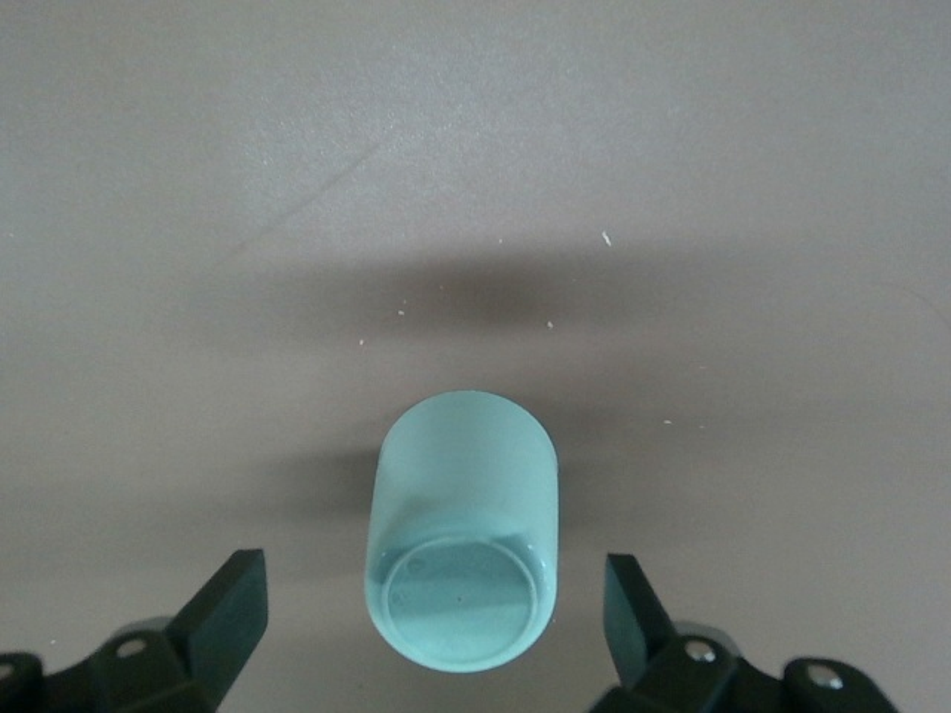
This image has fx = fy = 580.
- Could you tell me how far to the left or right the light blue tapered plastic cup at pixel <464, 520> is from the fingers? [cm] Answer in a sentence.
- It comes to 0.7 centimetres to the right.
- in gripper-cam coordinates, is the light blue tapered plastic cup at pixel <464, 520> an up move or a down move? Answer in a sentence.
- Nudge it up.
